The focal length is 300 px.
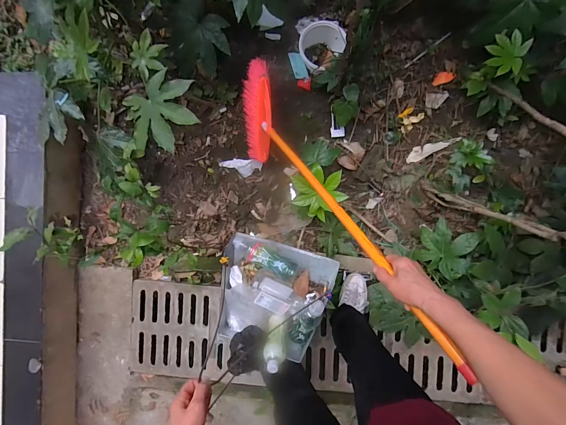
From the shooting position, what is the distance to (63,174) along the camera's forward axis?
1.066 meters

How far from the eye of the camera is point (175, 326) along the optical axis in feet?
3.875

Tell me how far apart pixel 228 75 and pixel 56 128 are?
0.586m

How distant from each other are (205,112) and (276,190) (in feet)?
1.307

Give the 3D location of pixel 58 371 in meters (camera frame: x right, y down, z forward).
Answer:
(-0.828, 0.587, 1.106)

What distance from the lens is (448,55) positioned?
1.102 m

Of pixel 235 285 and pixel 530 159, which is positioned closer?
pixel 235 285

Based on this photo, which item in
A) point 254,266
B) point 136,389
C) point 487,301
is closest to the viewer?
point 487,301

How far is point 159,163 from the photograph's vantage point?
46.72 inches

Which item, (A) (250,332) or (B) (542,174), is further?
(B) (542,174)

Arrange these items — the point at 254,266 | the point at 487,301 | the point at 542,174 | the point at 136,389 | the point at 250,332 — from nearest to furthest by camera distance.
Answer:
1. the point at 487,301
2. the point at 250,332
3. the point at 254,266
4. the point at 542,174
5. the point at 136,389

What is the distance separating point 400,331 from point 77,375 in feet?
4.202

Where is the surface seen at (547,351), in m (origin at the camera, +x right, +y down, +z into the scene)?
(0.930, 0.490, 1.055)

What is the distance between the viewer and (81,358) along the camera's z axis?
1.192m

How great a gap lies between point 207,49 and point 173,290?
87.1 centimetres

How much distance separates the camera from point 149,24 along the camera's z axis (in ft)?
3.832

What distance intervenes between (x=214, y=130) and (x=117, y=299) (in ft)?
2.504

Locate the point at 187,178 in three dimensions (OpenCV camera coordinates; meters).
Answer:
(-0.383, -0.136, 1.200)

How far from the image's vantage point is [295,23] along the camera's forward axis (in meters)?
1.065

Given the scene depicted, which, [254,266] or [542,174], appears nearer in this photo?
[254,266]

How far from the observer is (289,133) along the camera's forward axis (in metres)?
1.095

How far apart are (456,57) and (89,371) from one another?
186.3 cm

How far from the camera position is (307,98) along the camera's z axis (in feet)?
3.541
